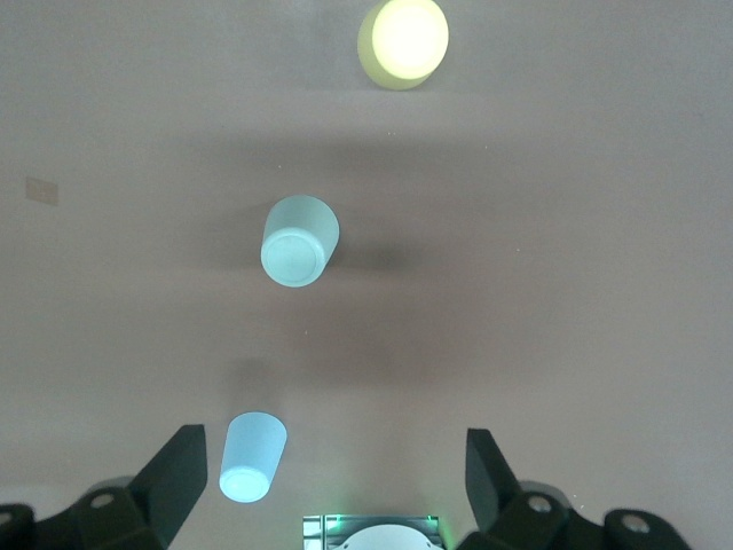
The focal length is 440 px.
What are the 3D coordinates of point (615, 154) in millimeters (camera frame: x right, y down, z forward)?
(248, -123, 442)

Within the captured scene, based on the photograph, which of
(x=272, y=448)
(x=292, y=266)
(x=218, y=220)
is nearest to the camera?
(x=292, y=266)

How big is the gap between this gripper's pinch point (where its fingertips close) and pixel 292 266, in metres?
0.240

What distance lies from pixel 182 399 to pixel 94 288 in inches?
6.63

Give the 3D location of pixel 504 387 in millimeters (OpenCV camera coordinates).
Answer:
(170, 140, 556)

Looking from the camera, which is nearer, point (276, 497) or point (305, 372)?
point (305, 372)

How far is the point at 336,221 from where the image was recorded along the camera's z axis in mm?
456

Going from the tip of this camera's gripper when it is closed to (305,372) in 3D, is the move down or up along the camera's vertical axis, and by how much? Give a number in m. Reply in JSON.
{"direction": "down", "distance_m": 0.056}

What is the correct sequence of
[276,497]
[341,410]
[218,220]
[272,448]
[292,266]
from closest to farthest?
[292,266], [218,220], [272,448], [341,410], [276,497]

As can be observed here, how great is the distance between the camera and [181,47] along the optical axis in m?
0.388

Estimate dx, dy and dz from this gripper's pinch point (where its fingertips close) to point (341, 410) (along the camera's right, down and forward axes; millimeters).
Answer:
(-24, 110, 397)

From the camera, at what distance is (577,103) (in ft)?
1.381

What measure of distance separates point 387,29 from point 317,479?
1.805 feet

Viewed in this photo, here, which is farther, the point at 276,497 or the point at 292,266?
the point at 276,497

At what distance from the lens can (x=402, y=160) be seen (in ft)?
1.438

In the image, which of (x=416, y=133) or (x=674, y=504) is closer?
(x=416, y=133)

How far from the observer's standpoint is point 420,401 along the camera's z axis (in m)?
0.559

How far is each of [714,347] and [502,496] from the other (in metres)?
0.583

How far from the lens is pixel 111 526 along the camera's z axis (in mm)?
98

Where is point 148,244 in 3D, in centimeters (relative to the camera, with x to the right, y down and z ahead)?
(-23.1, -3.4, 46.2)

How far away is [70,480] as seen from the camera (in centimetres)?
59.2

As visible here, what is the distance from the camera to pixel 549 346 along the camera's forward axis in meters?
0.533

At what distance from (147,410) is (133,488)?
19.67 inches

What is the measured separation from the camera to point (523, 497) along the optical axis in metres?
0.108

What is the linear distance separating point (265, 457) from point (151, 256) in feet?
0.849

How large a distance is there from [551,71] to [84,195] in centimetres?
46.7

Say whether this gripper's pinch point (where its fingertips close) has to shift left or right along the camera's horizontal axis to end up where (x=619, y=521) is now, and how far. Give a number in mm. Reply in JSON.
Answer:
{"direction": "right", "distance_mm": 66}
